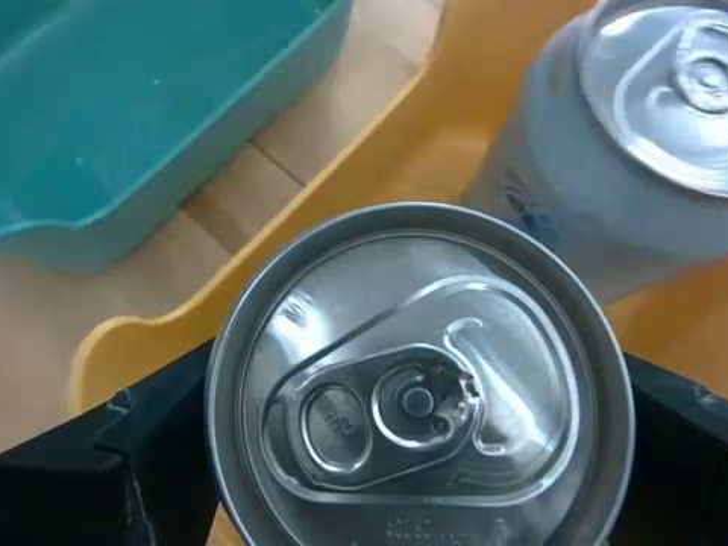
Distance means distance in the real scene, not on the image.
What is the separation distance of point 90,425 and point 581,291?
72 millimetres

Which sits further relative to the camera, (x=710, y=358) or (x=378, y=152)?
(x=378, y=152)

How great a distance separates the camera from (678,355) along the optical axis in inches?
6.59

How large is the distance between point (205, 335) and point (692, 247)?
0.137 meters

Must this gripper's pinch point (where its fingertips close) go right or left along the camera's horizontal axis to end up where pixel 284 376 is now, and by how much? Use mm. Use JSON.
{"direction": "left", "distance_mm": 22}

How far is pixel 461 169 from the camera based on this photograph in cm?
22.3

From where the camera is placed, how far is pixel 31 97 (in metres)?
0.224

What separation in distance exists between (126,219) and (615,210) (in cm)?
15.7

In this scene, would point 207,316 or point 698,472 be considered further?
point 207,316

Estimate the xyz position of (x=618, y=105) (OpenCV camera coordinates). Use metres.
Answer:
(0.050, -0.033, 0.096)

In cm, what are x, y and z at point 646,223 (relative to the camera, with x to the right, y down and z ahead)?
(5.8, -1.0, 10.0)

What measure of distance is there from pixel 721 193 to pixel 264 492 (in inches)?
3.78

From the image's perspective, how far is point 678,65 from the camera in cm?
9.8

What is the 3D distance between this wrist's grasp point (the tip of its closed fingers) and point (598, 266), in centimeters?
5.2

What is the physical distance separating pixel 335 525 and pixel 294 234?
0.116 m

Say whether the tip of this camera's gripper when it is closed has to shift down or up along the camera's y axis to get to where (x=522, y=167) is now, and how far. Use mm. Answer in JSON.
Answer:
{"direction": "up", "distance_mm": 43}

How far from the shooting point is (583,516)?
0.072 meters

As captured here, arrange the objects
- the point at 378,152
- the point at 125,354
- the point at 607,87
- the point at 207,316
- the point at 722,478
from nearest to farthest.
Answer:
1. the point at 722,478
2. the point at 607,87
3. the point at 125,354
4. the point at 207,316
5. the point at 378,152

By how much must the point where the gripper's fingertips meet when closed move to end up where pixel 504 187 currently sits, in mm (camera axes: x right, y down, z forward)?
(26, -41, 19)

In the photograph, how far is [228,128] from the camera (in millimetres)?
190

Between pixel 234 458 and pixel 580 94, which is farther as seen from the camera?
pixel 580 94

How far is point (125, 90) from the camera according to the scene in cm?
22.8

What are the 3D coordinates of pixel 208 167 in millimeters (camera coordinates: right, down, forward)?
(-64, -44, 203)

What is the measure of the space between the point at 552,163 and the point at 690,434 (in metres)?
0.062

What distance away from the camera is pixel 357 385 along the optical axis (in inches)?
2.83

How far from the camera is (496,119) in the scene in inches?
8.43

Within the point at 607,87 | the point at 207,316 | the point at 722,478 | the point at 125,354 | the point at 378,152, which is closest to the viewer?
the point at 722,478
